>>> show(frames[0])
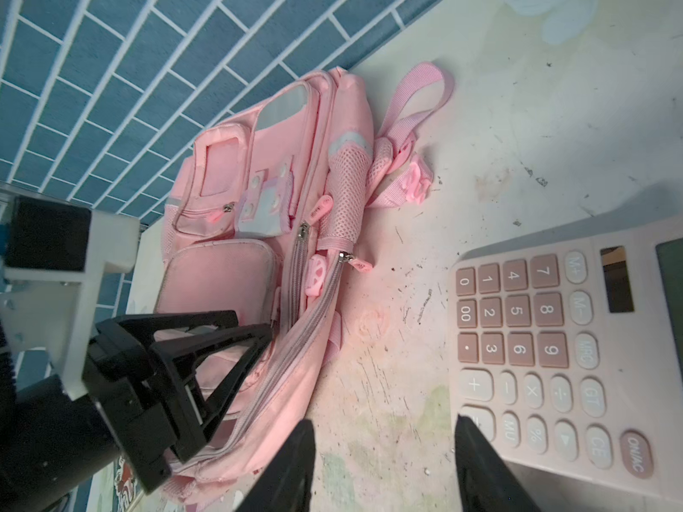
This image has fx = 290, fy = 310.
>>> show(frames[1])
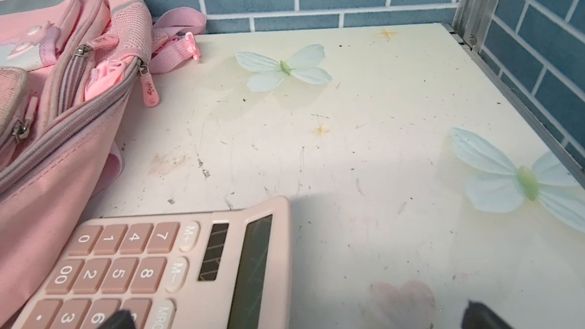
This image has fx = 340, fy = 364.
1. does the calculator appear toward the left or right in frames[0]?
right
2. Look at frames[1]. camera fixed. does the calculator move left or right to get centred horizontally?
right
